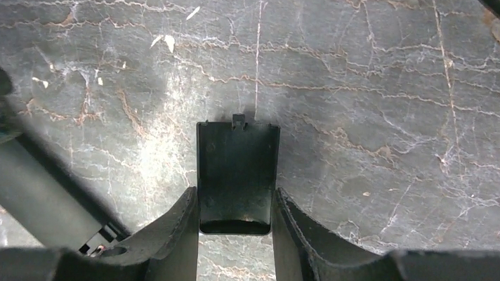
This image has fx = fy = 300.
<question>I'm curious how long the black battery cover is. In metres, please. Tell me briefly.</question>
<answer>Roughly 0.059 metres at its longest.</answer>
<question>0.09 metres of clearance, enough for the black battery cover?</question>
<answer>yes</answer>
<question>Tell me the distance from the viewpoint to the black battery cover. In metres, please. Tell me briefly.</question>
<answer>0.143 metres from the camera.</answer>
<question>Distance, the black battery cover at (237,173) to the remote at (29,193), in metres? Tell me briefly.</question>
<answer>roughly 0.116 metres</answer>
